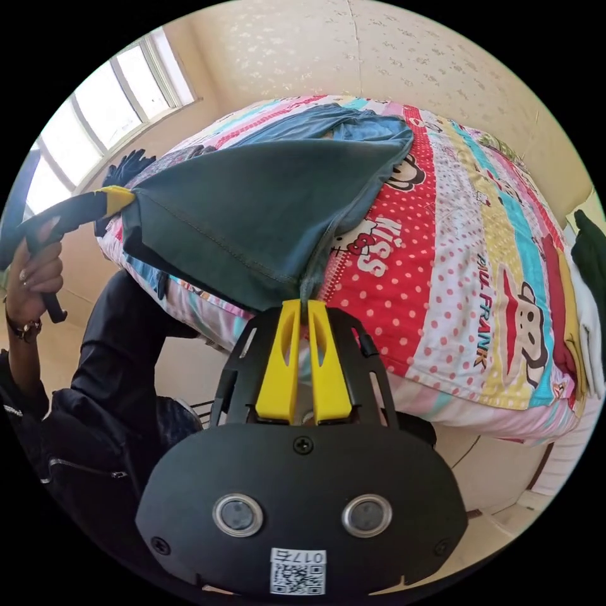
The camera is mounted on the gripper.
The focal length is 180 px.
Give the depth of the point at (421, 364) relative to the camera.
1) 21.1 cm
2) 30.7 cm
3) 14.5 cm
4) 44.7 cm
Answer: 3)
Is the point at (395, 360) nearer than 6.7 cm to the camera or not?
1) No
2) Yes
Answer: 1)
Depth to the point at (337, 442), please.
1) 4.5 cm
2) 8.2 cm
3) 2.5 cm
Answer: 1)
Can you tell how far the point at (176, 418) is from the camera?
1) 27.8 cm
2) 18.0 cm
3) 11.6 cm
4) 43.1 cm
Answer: 1)
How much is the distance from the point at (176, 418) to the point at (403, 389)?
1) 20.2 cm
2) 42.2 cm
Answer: 2)
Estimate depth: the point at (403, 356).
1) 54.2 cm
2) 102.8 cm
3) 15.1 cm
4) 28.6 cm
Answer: 3)
